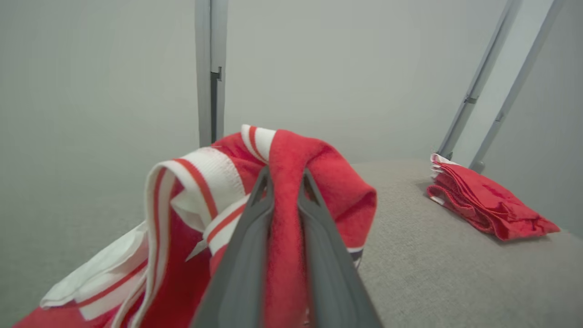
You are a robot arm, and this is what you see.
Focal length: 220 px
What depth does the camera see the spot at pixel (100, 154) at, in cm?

approx. 51.9 centimeters

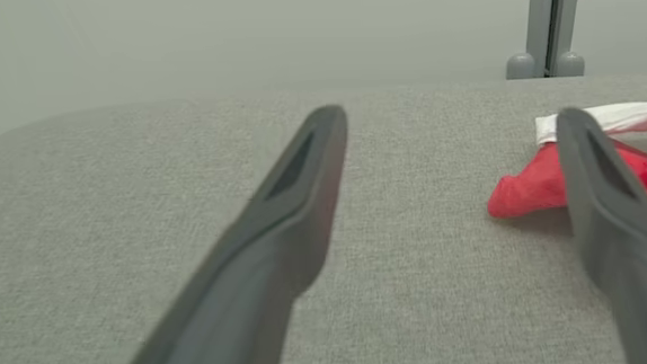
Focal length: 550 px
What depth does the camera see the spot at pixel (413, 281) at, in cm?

approx. 27.5 centimeters

